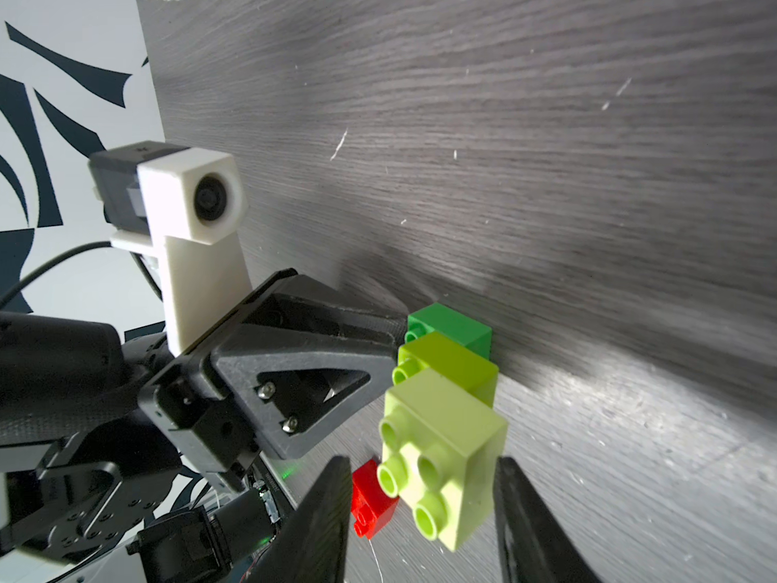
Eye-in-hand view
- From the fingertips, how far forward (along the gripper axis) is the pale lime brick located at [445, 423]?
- 8 mm
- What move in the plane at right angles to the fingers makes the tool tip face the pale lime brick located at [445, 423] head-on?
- 3 mm to the right, then 9 mm up
